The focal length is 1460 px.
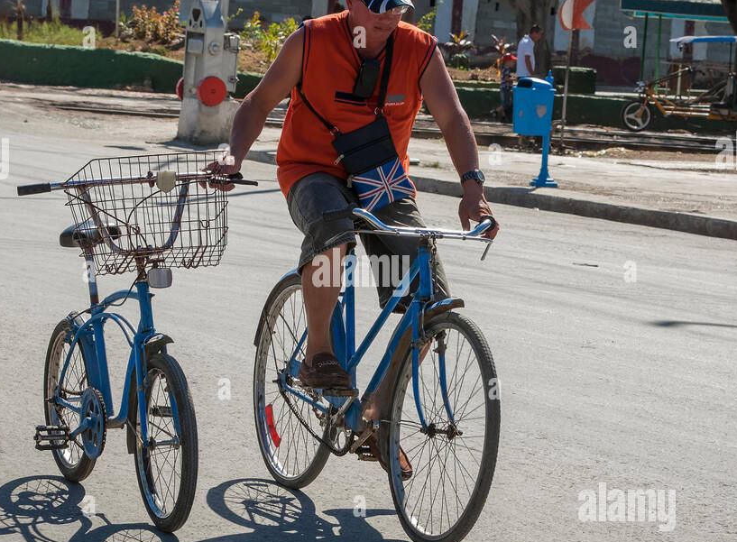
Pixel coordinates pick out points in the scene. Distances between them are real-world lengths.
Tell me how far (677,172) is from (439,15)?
88.9ft

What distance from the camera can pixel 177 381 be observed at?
4.62m

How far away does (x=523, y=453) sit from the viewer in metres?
5.90

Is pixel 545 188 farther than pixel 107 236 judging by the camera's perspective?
Yes

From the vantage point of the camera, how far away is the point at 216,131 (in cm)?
2084

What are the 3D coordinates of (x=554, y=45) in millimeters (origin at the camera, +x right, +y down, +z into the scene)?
(6108, -7409, 48152)

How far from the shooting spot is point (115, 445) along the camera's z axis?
587 centimetres

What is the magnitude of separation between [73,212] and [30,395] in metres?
1.73

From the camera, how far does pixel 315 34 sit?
5.07 meters

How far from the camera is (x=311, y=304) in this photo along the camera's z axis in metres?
5.03

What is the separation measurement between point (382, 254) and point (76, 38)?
98.1ft

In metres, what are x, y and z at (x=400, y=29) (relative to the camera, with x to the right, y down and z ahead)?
(0.11, -0.85, 5.15)

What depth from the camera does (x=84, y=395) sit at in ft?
17.1

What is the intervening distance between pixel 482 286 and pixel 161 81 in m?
22.0

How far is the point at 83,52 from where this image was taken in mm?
30887

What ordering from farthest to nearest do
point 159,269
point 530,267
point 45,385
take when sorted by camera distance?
point 530,267, point 45,385, point 159,269

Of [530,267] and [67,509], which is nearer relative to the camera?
[67,509]

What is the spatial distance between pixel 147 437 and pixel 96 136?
1664 cm

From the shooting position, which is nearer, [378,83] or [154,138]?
[378,83]

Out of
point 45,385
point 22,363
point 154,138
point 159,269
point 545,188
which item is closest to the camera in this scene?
point 159,269

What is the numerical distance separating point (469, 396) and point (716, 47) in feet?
132

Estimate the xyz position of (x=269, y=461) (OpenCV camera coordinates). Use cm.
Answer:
(-38, 72, 550)

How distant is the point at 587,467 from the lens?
572 centimetres
